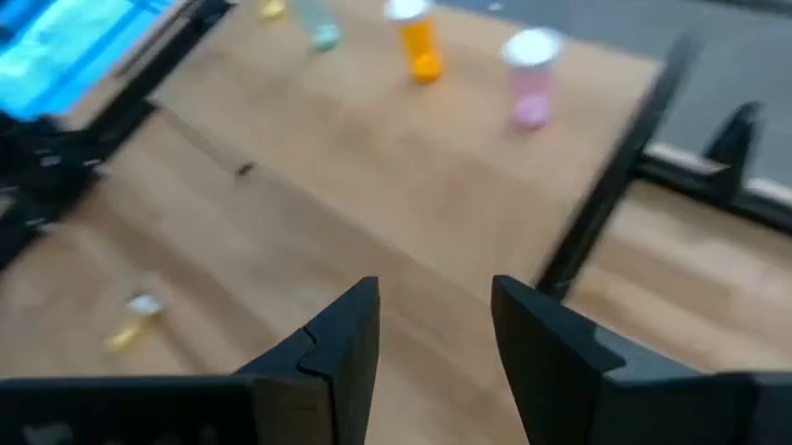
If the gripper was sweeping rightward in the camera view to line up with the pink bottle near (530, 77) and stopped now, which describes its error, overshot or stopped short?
stopped short
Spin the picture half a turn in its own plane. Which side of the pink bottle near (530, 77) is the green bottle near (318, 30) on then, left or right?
right
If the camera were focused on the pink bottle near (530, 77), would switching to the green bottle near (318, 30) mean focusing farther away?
yes
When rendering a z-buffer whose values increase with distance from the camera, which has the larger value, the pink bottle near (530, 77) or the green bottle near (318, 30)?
the green bottle
